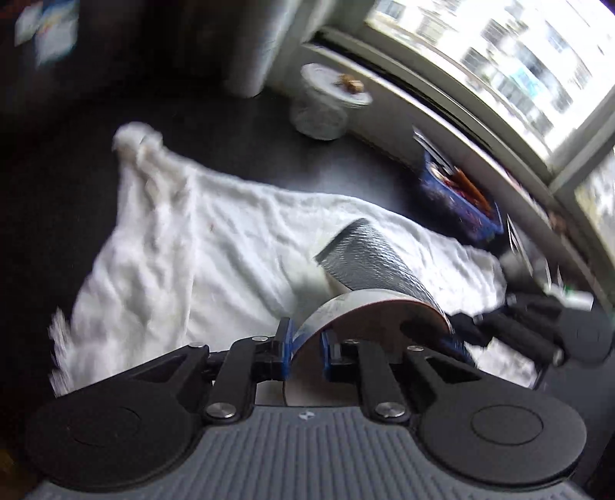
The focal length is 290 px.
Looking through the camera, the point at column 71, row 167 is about 21.4 centimetres away.
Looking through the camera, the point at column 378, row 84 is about 38.3 centimetres away.
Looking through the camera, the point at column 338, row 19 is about 38.7 centimetres away.
